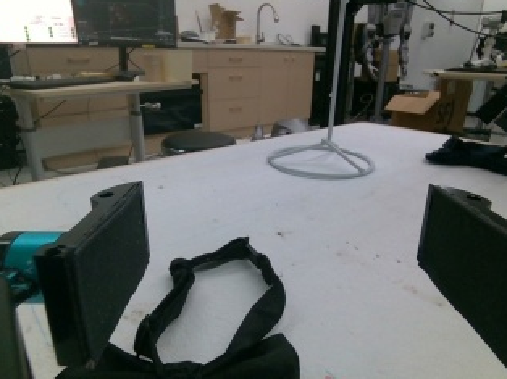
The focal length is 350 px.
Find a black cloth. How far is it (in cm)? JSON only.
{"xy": [460, 152], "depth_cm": 47.1}
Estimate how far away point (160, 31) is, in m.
1.864
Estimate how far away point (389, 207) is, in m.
0.336
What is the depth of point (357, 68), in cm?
345.4
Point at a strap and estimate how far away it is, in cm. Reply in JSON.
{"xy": [262, 318], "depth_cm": 17.1}
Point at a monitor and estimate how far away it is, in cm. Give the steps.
Pixel: (126, 20)
Edge pixels: (76, 20), (175, 20)
Size in the image = 175 - 76 = 99 px
True size ~ 48.8 cm
Distance from the camera = focal length * true size / size in the image = 350 * 48.8 / 99 = 172.5 cm
